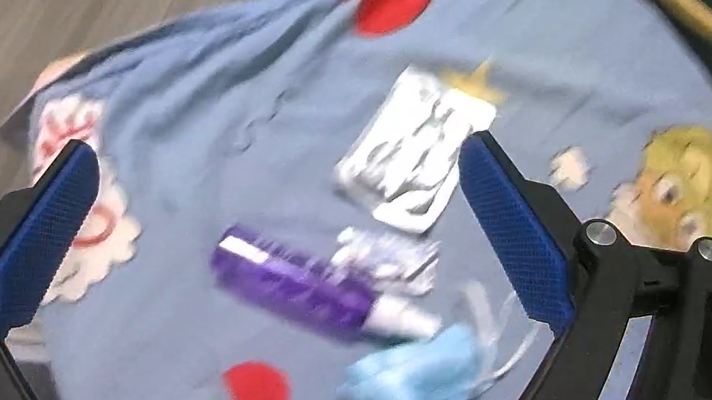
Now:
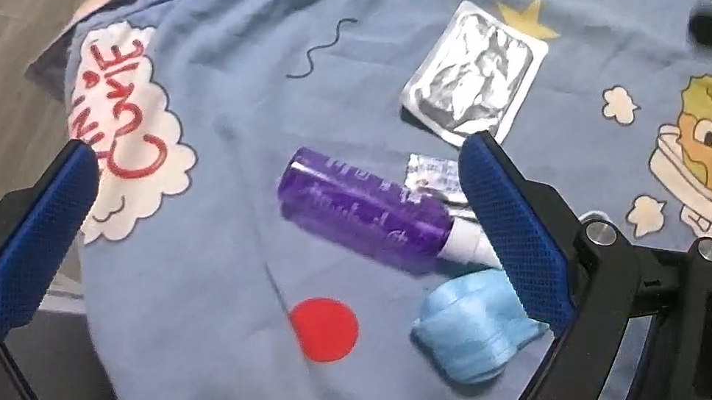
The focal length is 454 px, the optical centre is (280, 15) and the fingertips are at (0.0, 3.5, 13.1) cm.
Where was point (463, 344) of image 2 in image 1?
out of view
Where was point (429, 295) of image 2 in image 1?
[353, 365]
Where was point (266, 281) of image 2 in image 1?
[203, 344]
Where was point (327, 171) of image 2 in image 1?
[258, 246]
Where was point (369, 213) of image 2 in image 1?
[294, 288]
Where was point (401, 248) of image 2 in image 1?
[326, 321]
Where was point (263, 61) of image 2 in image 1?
[204, 135]
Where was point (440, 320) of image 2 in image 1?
[363, 388]
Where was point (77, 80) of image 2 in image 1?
[36, 149]
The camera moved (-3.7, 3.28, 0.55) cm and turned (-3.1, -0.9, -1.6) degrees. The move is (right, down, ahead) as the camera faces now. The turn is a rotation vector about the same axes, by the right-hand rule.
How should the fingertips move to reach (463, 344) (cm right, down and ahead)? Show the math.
Same point in image 1: out of view, so can't triangulate
Estimated depth ≈ 15.2 cm
Right of the camera ≈ 8.3 cm
Down from the camera ≈ 14.9 cm
From the fingertips = (right, down, depth) - fingertips = (8.3, 14.9, 15.2) - (0.0, 3.5, 13.1) = (8.3, 11.4, 2.1) cm
Would the fingertips close on that exact spot? no
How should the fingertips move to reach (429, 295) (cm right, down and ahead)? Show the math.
Same point in image 1: (353, 365)
Lens distortion: too large to triangulate
Estimated depth ≈ 17.7 cm
Right of the camera ≈ 7.1 cm
Down from the camera ≈ 13.3 cm
From the fingertips = (right, down, depth) - fingertips = (7.1, 13.3, 17.7) - (0.0, 3.5, 13.1) = (7.1, 9.8, 4.6) cm
Would the fingertips close on that exact spot? no
